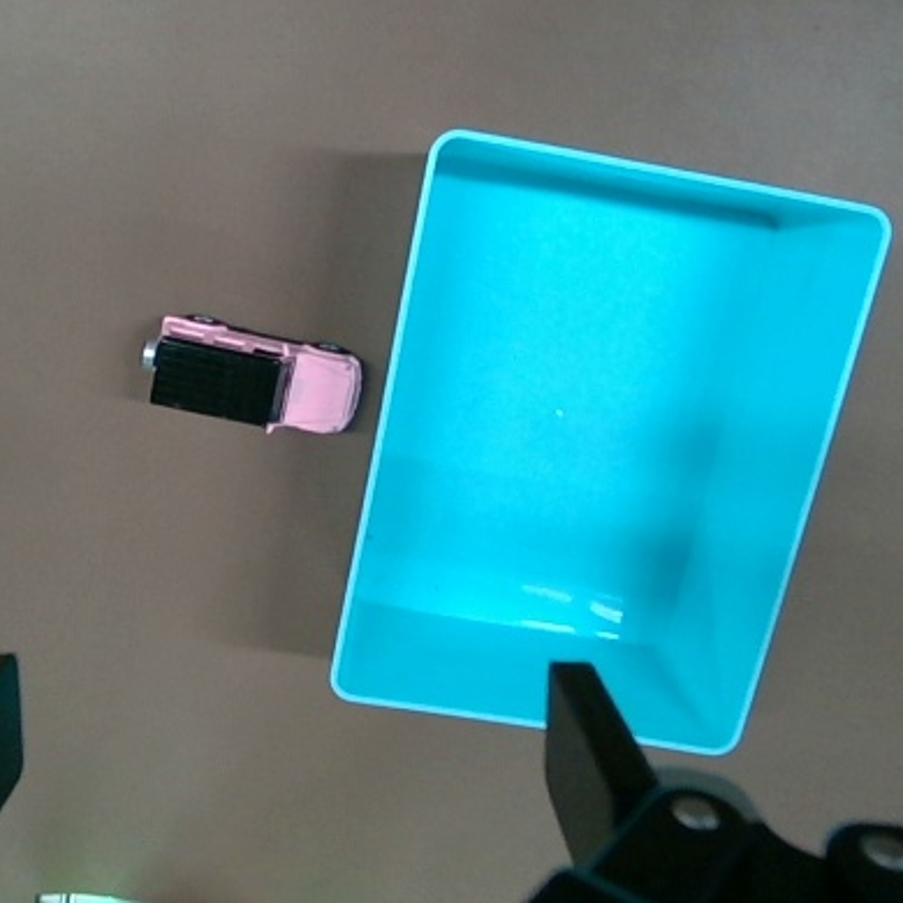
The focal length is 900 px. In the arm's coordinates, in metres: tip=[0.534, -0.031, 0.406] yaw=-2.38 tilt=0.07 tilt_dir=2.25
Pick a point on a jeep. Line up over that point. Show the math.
Jeep: pixel (253, 380)
Where the gripper would land: (329, 336)
Gap right in the image ≈ -0.043 m
Gap up in the image ≈ -0.021 m
Image right, in the arm's axes = (cos(yaw), sin(yaw)) = (cos(-2.38), sin(-2.38)) = (-0.724, -0.690)
Image up, in the arm's axes = (-sin(yaw), cos(yaw)) = (0.690, -0.724)
Move = gap right × image right + gap up × image up = -0.043 × (-0.724, -0.690) + (-0.021) × (0.690, -0.724) = (0.017, 0.045) m
Target = tip + move = (0.534, -0.031) + (0.017, 0.045) = (0.551, 0.014) m
Length of the move = √(0.017² + 0.045²) = 0.048 m
Lined up to begin with (within 0.02 m)? 0.048 ≥ 0.02, so no
